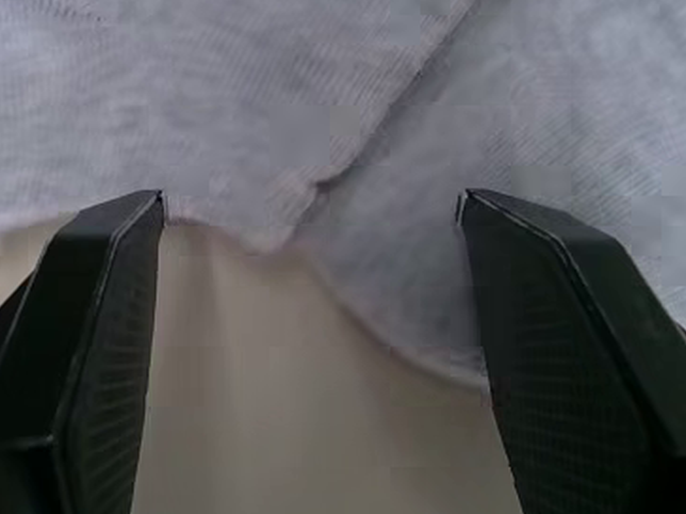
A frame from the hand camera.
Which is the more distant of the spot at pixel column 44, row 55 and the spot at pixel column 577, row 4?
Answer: The spot at pixel column 44, row 55.
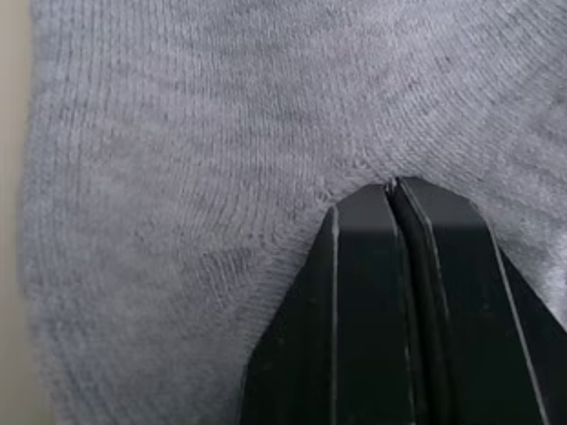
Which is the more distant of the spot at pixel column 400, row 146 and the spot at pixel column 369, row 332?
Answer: The spot at pixel column 400, row 146.
